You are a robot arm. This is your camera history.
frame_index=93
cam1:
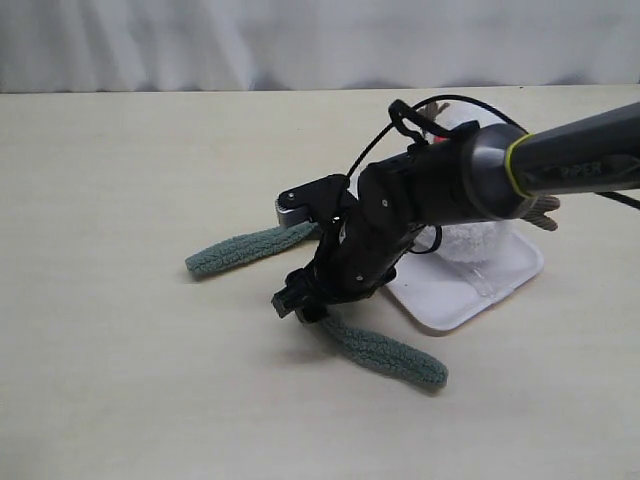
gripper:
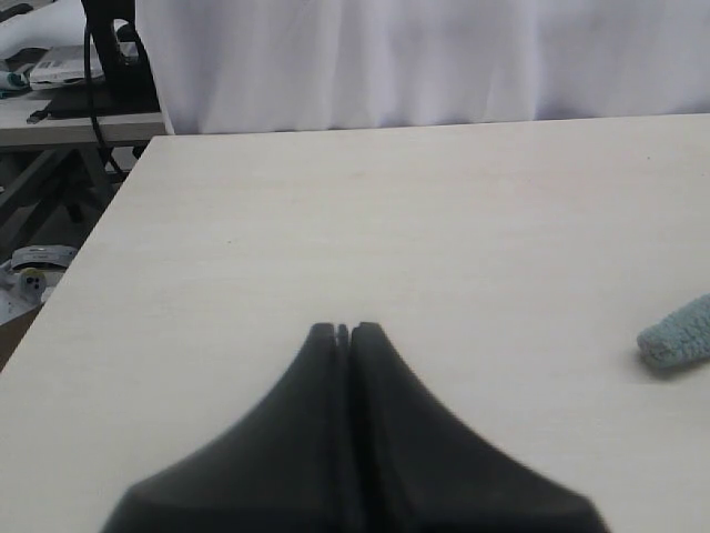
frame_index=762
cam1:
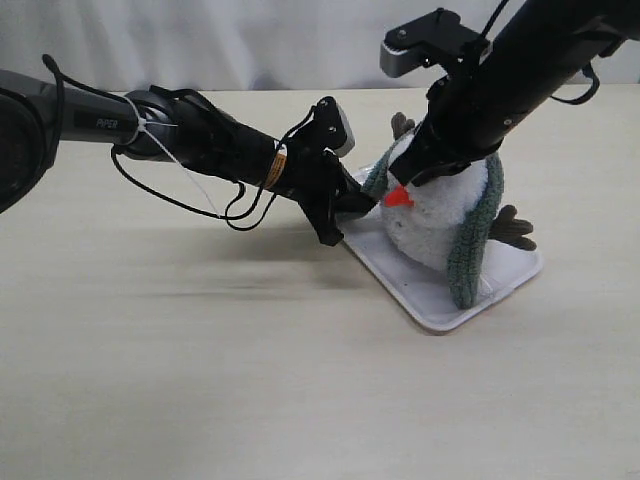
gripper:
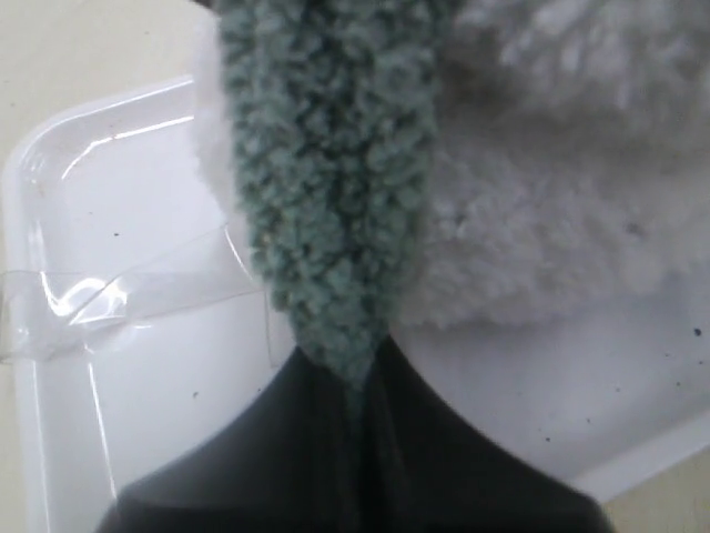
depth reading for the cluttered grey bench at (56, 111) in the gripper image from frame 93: 740mm
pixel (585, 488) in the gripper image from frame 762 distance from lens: 140mm
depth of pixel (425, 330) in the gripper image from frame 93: 372mm
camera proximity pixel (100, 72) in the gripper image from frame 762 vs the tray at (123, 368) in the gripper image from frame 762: The tray at (123, 368) in the gripper image from frame 762
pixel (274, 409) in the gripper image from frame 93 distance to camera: 77mm
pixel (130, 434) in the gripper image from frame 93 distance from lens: 314mm
